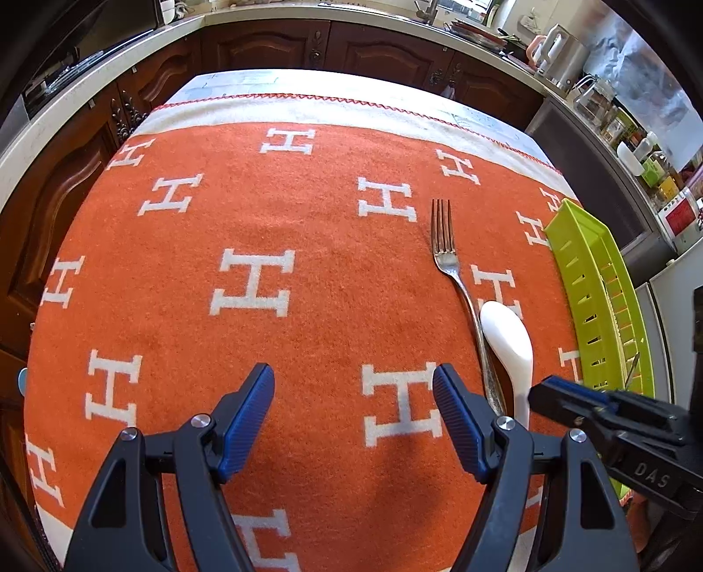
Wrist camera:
### What's the camera-distance offset of the bench at pixel (246, 82) beyond the orange cloth at pixel (308, 335)?
5.1 inches.

### How far is the point at (182, 253) from where the picture was taken?
5.9 inches.

### Which is farther out, the point at (443, 170) or the point at (407, 493)?
The point at (443, 170).

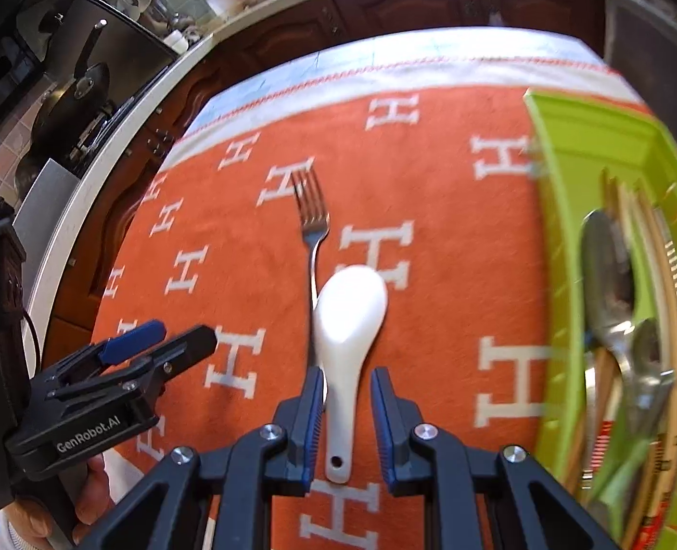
### What's the camera-distance offset of the metal fork at pixel (314, 218) beyond the point at (581, 218)?
2.9 inches.

### How far is the white ceramic spoon at pixel (345, 324) from where the picture was taken?
5.8 inches.

### Which is farther out, the point at (534, 114) or the point at (216, 126)?
The point at (216, 126).

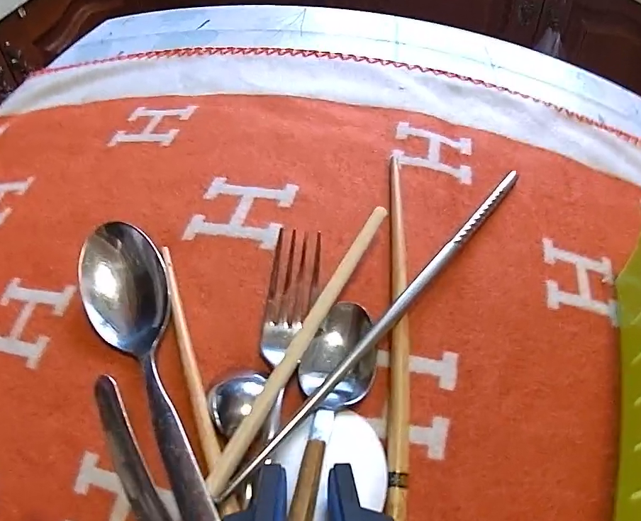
### What's the camera-distance offset of the orange cloth at pixel (56, 216) beyond the point at (554, 352)?
1.8 inches.

### How far is the point at (219, 239) from where the picture was taken?
7.9 inches.

### Which is farther out, the spoon at pixel (304, 514) or the point at (189, 403)?
The point at (189, 403).

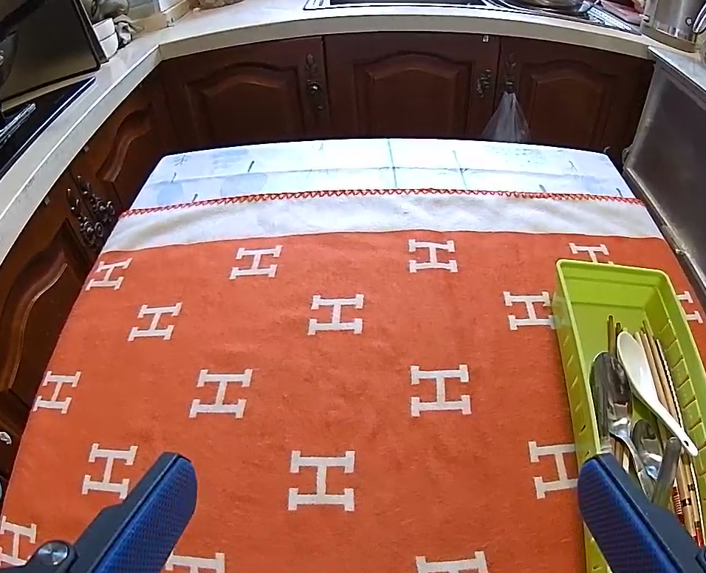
### What's the camera-distance offset of the point at (272, 282) beyond the orange H-patterned towel at pixel (309, 389)?
3.2 inches.

### How far is the point at (617, 380) from where the picture was taken?
11.7 inches.

### Which is farther out, the point at (586, 486) or the point at (577, 196)?
The point at (577, 196).

